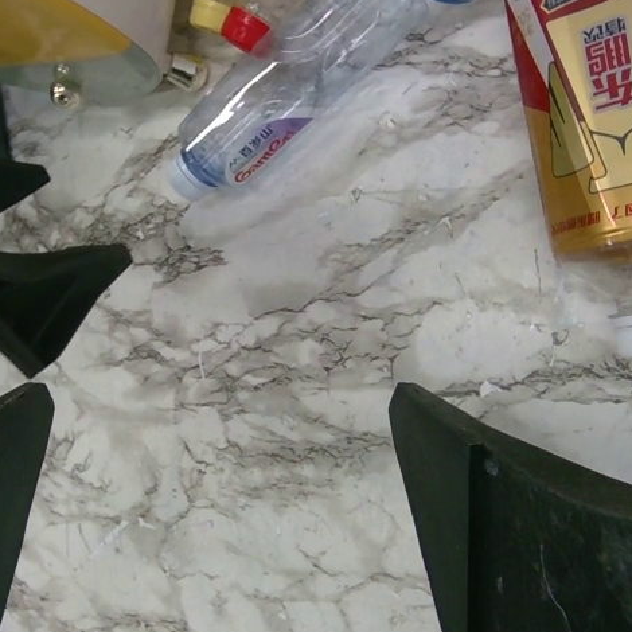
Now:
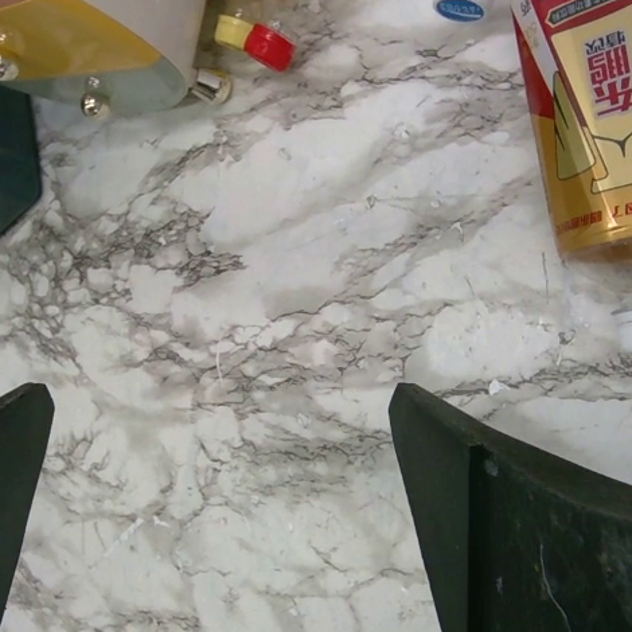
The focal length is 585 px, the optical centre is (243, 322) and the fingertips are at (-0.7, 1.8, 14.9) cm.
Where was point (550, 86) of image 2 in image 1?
[545, 77]
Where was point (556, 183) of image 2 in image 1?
[552, 181]
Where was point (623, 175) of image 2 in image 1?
[623, 174]
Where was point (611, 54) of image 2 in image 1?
[610, 43]
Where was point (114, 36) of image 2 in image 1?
[82, 22]
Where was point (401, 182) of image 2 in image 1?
[387, 174]
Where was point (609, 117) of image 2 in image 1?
[608, 111]
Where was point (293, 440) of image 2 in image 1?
[280, 442]
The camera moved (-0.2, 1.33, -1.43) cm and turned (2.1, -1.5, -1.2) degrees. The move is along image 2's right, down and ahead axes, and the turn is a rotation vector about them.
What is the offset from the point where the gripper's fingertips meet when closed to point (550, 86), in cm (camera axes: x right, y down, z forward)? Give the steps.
Same point in image 1: (545, 77)
Lens distortion: small
Without the rotation = (545, 77) rotated by (-2.1, 1.5, 1.2) degrees = (565, 105)
Parallax in y = 105 - 86 = 19 px
Pixels from centre = 105 - 322 = -217 px
Depth = (focal length * move down - pixels from centre * move ahead) / parallax = (585 * 1.33 - (-217) * (-1.43)) / 19 = (778.05 - 310.31) / 19 = 467.74 / 19 = 24.6 cm
Right of the camera: about 13.1 cm
Down from the camera: about -10.1 cm
From the fingertips = (right, down, depth) - fingertips = (13.1, -10.1, 24.6) - (-0.7, 1.8, 14.9) = (13.8, -11.9, 9.7) cm
Between the fingers? no
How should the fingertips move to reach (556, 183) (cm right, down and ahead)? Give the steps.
Same point in image 1: (552, 181)
Lens distortion: small
Without the rotation = (552, 181) rotated by (-2.1, 1.5, 1.2) degrees = (572, 208)
Parallax in y = 208 - 183 = 25 px
Pixels from centre = 208 - 322 = -114 px
Depth = (focal length * move down - pixels from centre * move ahead) / parallax = (585 * 1.33 - (-114) * (-1.43)) / 25 = (778.05 - 163.02) / 25 = 615.03 / 25 = 24.6 cm
Right of the camera = (x - centre x) * depth / focal length = (556 - 243) * 24.6 / 585 = 13.2 cm
Down from the camera = (y - centre y) * depth / focal length = (183 - 322) * 24.6 / 585 = -5.8 cm
From the fingertips = (right, down, depth) - fingertips = (13.2, -5.8, 24.6) - (-0.7, 1.8, 14.9) = (13.9, -7.6, 9.7) cm
Between the fingers? no
